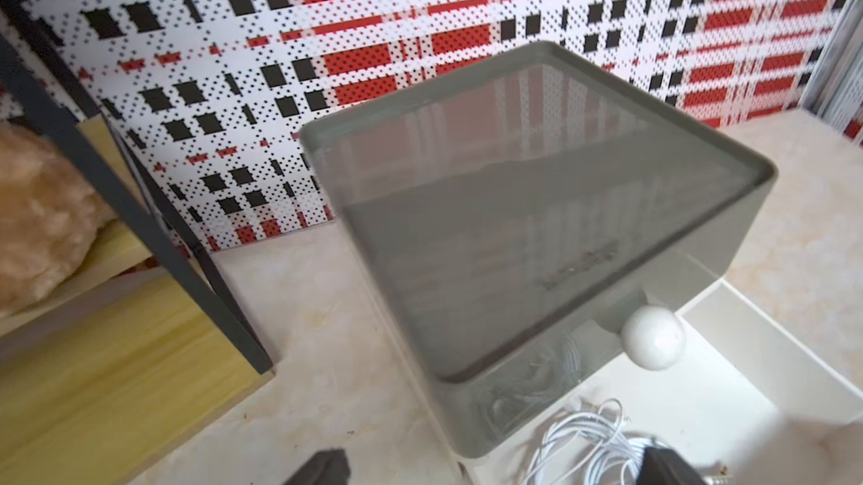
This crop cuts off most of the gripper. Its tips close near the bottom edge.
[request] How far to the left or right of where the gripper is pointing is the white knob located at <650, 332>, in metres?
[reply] right 0.071 metres
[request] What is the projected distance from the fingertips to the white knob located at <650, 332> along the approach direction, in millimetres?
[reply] 82 millimetres
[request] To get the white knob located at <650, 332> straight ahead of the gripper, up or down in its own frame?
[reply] down
